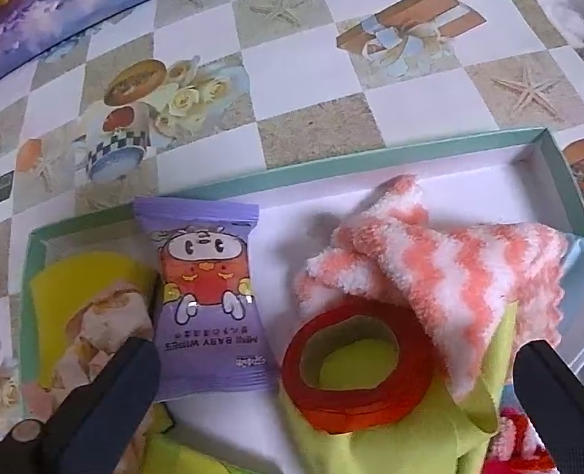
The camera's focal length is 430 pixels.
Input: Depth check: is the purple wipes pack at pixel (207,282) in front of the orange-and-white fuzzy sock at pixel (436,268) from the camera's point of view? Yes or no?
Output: No
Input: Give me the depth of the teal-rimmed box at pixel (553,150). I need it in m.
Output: About 0.174 m
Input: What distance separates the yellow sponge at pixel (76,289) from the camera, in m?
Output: About 0.195 m
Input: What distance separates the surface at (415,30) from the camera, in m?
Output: About 0.249 m
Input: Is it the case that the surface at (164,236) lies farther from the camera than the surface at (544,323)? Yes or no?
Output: Yes
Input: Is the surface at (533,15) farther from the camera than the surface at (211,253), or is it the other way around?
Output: The surface at (533,15)
